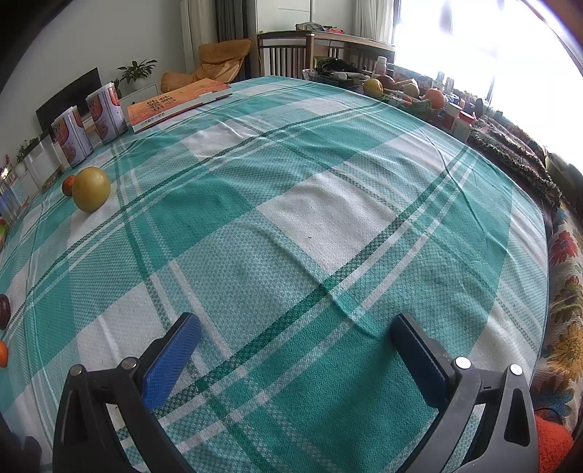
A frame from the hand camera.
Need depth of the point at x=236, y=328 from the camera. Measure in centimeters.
Roughly 10.9 centimeters.

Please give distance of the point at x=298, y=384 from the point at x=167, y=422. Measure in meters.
Roughly 0.073 meters.

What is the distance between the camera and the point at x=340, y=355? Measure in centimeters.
Roughly 10.1 centimeters.

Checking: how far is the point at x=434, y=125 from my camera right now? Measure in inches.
Roughly 19.5 inches.

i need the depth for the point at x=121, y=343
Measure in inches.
Roughly 3.8 inches.

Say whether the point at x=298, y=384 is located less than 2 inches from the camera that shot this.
No.

